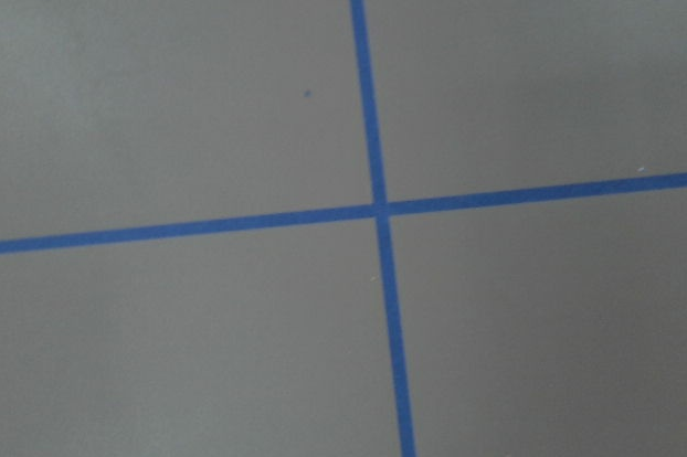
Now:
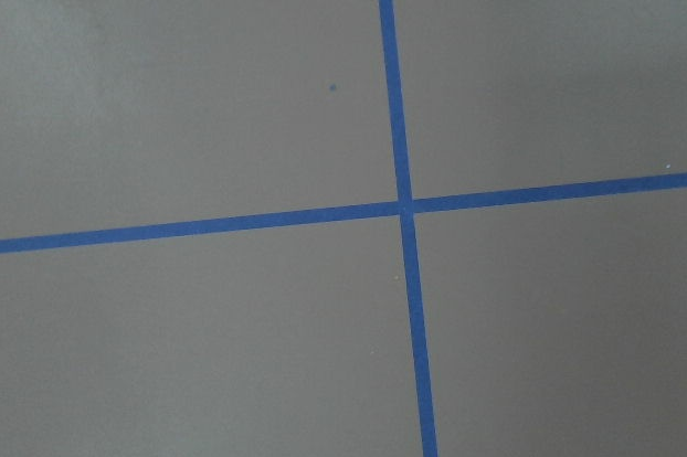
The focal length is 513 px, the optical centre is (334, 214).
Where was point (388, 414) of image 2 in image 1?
[365, 414]
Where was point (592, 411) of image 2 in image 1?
[565, 408]
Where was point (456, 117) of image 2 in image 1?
[430, 120]
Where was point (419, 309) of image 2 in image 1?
[394, 310]
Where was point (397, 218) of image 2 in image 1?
[372, 220]
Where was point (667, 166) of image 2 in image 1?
[638, 166]
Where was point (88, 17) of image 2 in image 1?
[67, 25]
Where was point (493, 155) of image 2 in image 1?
[466, 157]
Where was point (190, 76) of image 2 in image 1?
[167, 83]
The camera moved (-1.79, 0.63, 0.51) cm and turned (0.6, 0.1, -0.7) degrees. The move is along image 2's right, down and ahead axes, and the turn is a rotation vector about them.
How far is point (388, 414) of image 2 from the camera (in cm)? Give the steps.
In image 1: (365, 414)
Lens distortion: small
With the camera's turn undone = (365, 414) rotated by (-0.6, -0.1, 0.7) degrees = (362, 421)
Disparity in x = 362 - 388 = -26 px
Pixels from centre = 362 - 334 = 28 px
Depth = (focal length * move right - pixels from centre * move ahead) / disparity = (513 * (-1.79) - 28 * 0.51) / (-26) = (-918.27 - 14.28) / (-26) = -932.55 / (-26) = 35.9 cm
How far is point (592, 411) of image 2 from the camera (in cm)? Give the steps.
In image 1: (565, 408)
Lens distortion: small
With the camera's turn undone = (565, 408) rotated by (-0.6, -0.1, 0.7) degrees = (562, 417)
Disparity in x = 562 - 592 = -30 px
Pixels from centre = 562 - 334 = 228 px
Depth = (focal length * move right - pixels from centre * move ahead) / disparity = (513 * (-1.79) - 228 * 0.51) / (-30) = (-918.27 - 116.28) / (-30) = -1034.55 / (-30) = 34.5 cm
